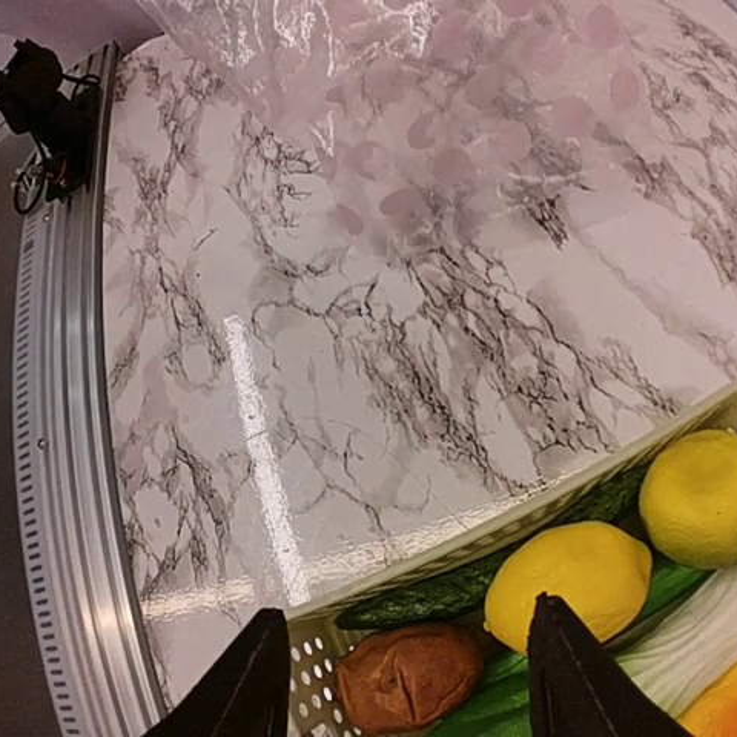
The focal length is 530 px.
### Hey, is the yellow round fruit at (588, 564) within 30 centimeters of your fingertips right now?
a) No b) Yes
b

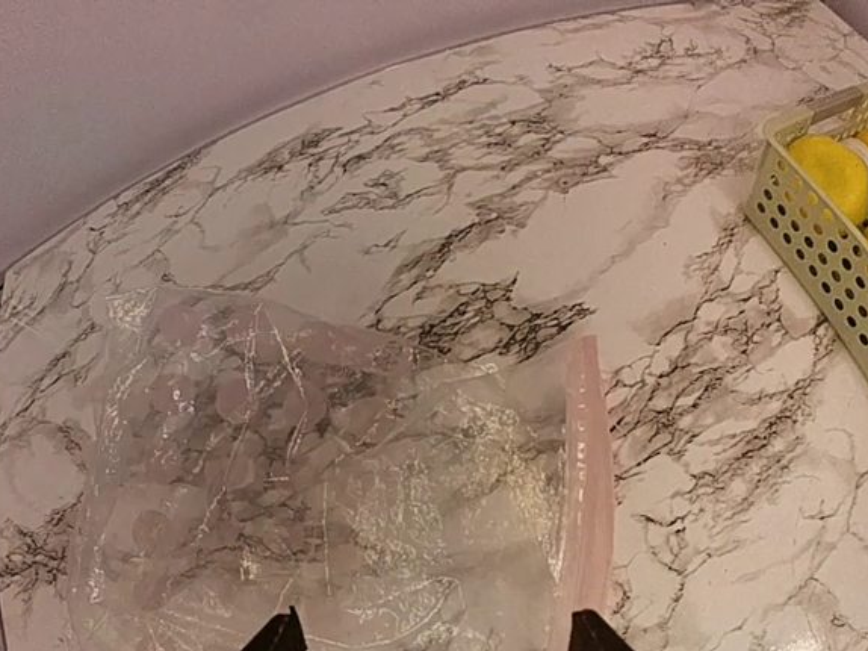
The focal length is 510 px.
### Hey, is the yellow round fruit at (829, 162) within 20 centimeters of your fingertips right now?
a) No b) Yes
a

